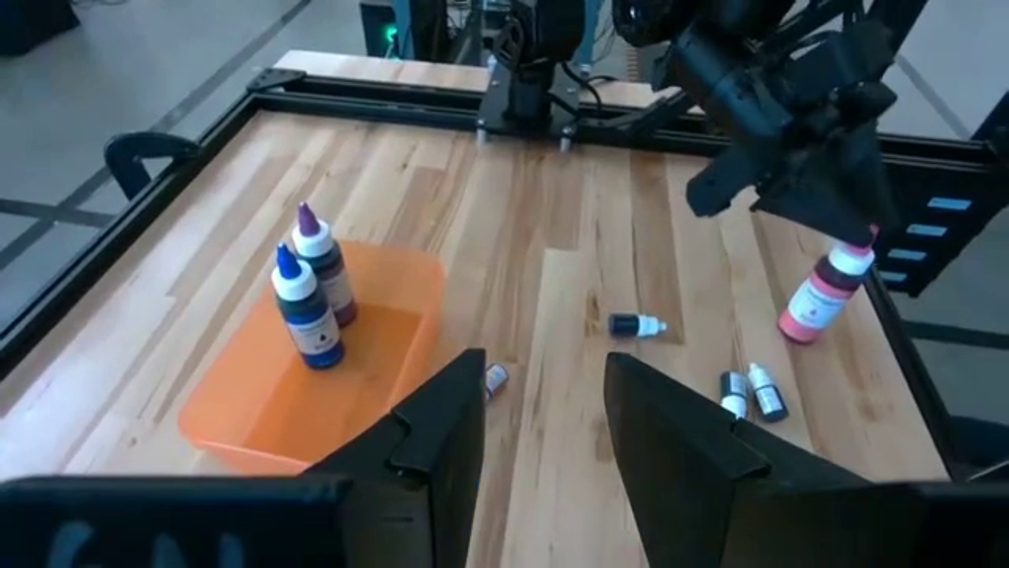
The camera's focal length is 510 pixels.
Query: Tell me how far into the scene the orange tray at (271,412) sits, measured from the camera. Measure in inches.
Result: About 15.4 inches.
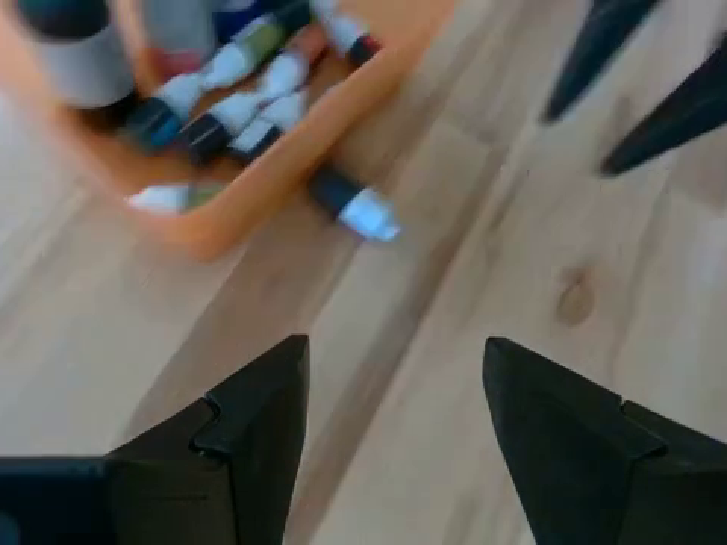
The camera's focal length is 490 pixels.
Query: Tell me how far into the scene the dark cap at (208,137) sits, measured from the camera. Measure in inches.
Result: About 8.8 inches.
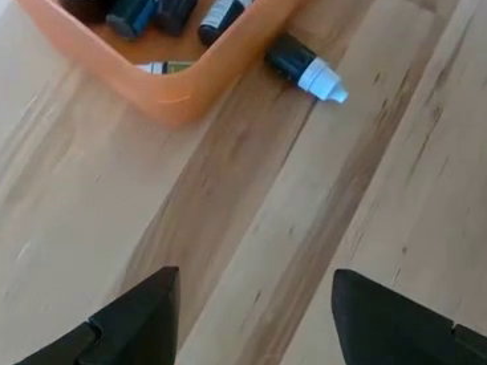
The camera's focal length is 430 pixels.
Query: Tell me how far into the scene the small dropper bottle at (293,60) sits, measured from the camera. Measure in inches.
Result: About 8.8 inches.
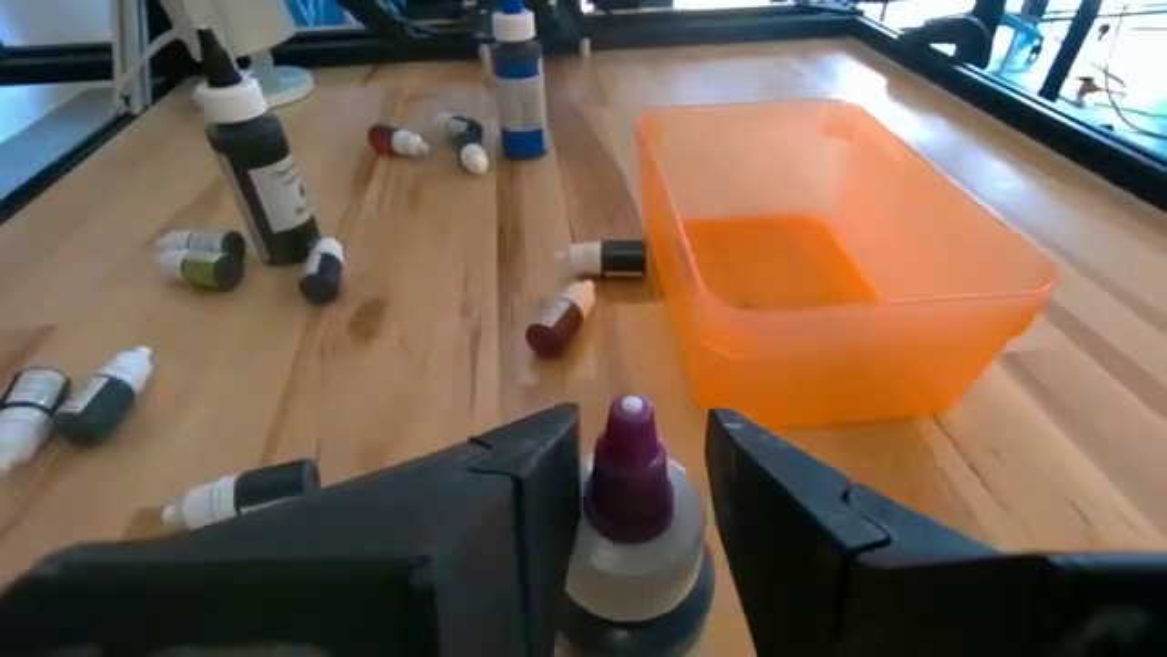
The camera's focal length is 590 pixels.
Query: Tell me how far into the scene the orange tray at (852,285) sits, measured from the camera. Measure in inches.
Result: About 12.2 inches.
